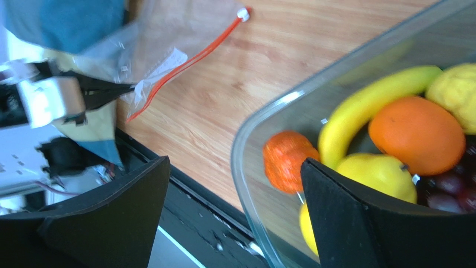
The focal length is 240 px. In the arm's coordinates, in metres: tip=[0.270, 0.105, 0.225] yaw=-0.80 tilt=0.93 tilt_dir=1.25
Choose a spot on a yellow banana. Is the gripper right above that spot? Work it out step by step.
Yellow banana: pixel (409, 82)
Going straight down, the gripper lands at: (318, 133)
Offset right in the picture ≈ 0.096 m
Offset up in the picture ≈ 0.059 m
Picture right, in the arm's axes = (cos(yaw), sin(yaw)) = (cos(-0.80), sin(-0.80)) = (0.697, -0.717)
Picture up, in the arm's axes = (-sin(yaw), cos(yaw)) = (0.717, 0.697)
Move = offset right * picture right + offset up * picture up = 0.096 * (0.697, -0.717) + 0.059 * (0.717, 0.697) = (0.109, -0.028) m
Target = tip + move = (0.270, 0.105) + (0.109, -0.028) = (0.379, 0.077) m
Length of the move = sqrt(0.109^2 + (-0.028)^2) = 0.113 m
Lined up (within 0.02 m)? 0.113 >= 0.02, so no
